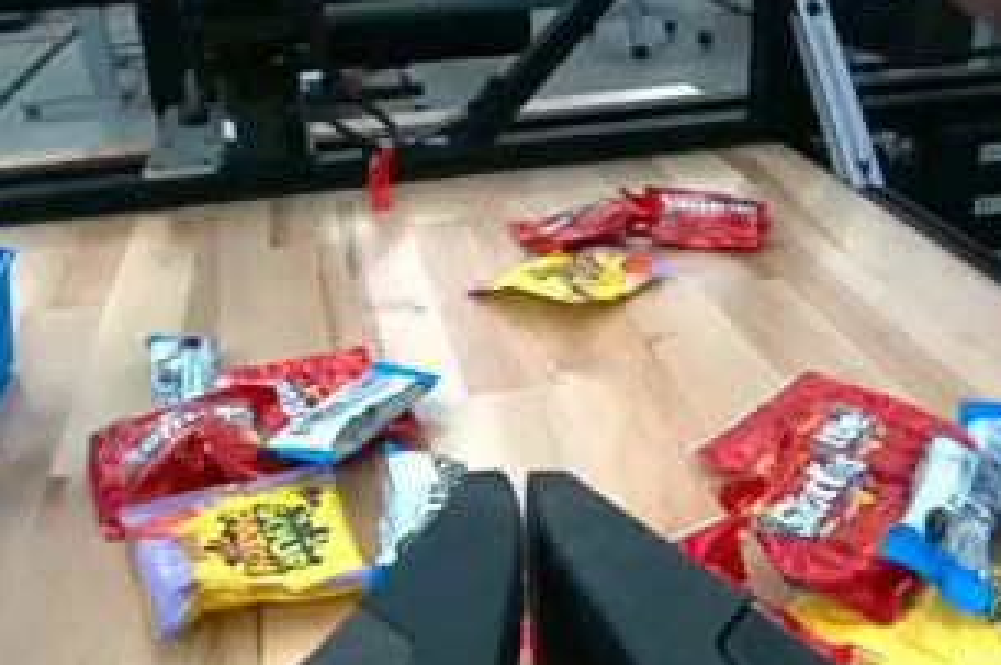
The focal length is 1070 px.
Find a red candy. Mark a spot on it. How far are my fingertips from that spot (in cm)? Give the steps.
Where the fingertips would meet: pixel (523, 516), depth ≈ 11.0 cm
Red candy: pixel (689, 218), depth ≈ 59.9 cm
Forward = object depth - fingertip depth = 59.9 - 11.0 = 48.9 cm
Right of the fingertips ≈ 13.9 cm
Down from the fingertips ≈ -8.1 cm
Total distance = √(forward² + right² + down²) = √(48.9² + 13.9² + (-8.1)²) = 51.5 cm
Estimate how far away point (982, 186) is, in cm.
77.5
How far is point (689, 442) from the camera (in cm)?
41.7
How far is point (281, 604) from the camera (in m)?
0.348
